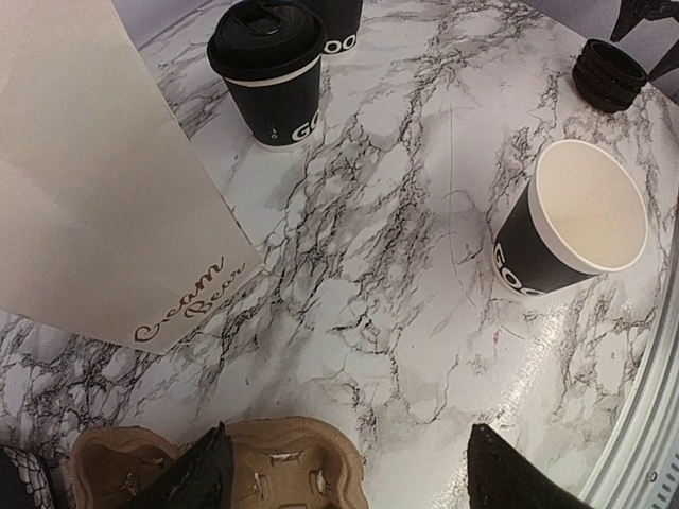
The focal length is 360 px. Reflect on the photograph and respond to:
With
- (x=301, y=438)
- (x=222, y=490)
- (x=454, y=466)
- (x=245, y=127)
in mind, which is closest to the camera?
(x=222, y=490)

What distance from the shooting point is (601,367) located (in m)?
0.24

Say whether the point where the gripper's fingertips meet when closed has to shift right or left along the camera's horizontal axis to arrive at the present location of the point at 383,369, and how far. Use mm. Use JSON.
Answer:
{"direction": "right", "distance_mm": 26}

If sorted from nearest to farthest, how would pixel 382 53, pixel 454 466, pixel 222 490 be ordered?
pixel 222 490, pixel 454 466, pixel 382 53

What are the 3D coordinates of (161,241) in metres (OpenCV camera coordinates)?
(-0.089, -0.010, 0.158)

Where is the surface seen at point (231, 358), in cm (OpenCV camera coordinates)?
(-8.6, 7.3, 25.2)

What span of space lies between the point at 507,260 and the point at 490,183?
0.10 metres

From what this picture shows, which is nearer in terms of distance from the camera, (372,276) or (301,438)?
(301,438)

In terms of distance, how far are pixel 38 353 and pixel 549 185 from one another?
45.4 cm

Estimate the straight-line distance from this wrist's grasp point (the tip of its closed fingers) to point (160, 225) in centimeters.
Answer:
12.4

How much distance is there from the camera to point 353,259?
27.9 centimetres

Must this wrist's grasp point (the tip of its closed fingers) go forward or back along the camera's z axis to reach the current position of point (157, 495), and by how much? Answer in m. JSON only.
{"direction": "back", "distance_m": 0.036}

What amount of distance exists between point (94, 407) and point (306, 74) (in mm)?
317

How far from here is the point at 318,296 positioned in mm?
269

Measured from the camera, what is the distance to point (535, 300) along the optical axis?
0.27 metres

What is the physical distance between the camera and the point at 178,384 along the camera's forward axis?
24.5 centimetres

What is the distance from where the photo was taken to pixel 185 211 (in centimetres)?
15.6

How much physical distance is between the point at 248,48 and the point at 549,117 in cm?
32.2

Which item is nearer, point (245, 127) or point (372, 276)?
point (372, 276)

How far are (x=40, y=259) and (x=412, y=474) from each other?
10.03 inches

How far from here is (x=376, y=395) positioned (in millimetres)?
243

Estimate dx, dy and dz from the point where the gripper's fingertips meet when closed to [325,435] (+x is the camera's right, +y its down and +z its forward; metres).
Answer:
(-0.013, 0.049, 0.101)

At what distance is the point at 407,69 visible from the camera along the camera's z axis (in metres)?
0.36

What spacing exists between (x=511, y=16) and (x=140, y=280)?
0.58 metres

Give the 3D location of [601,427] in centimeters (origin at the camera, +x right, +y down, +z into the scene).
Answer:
(21.4, 13.9, 22.6)

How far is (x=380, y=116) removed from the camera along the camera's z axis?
13.00 inches
